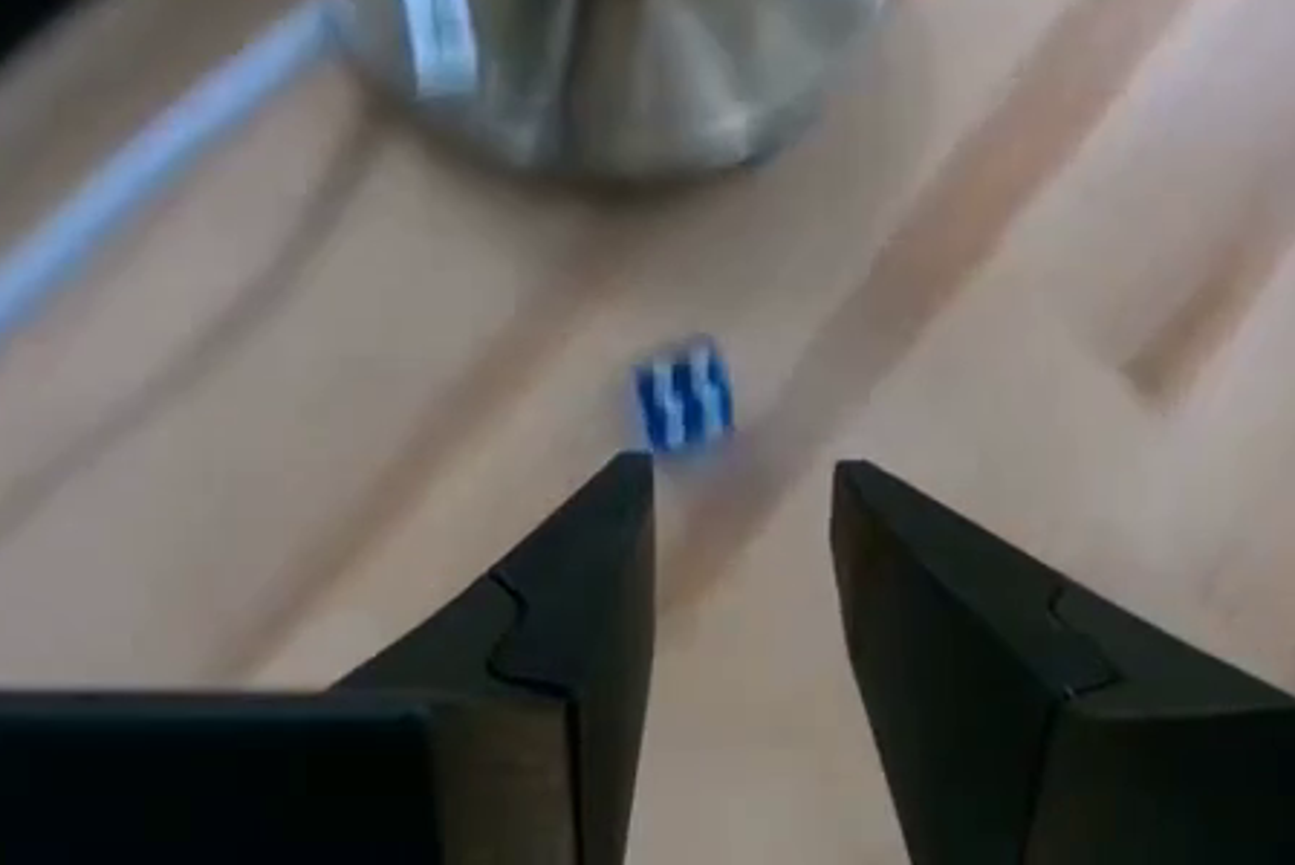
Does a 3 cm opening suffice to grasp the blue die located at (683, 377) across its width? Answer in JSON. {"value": true}
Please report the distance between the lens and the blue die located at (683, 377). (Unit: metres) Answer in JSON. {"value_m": 0.150}
